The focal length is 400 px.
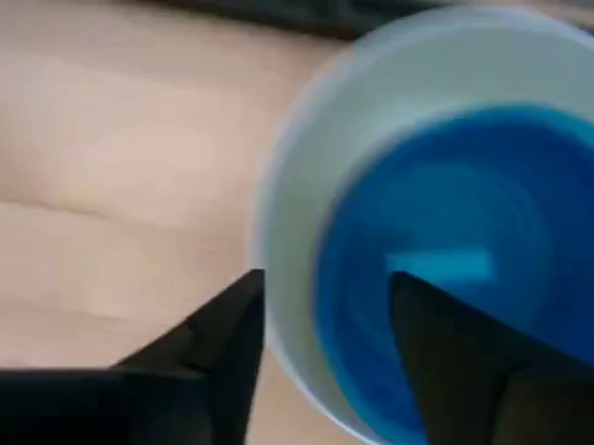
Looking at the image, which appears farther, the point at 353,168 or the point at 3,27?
the point at 3,27

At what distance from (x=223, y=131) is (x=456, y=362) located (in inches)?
5.78

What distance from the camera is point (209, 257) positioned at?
0.628ft

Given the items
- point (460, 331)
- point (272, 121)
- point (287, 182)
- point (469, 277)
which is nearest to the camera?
point (460, 331)

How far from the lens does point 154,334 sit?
19.3 cm

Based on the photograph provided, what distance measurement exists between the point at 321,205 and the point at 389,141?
3.4 cm

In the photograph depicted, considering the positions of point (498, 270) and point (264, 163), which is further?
point (264, 163)

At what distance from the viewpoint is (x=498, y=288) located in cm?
16.4

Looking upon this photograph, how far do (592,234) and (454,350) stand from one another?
115 millimetres

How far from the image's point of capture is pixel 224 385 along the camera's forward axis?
6.4 cm

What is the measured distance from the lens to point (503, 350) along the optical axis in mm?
65

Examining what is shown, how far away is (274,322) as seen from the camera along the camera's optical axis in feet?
0.444

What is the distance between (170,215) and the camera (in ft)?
0.620

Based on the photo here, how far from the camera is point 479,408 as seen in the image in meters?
0.066

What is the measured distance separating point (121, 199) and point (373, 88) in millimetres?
124

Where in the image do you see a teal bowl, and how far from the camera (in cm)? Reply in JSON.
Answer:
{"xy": [494, 261], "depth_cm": 16.5}

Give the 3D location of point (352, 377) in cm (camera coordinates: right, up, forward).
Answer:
(2.0, -5.6, 14.6)

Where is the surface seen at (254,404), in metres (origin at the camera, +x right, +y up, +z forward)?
(-0.021, -0.090, 0.198)
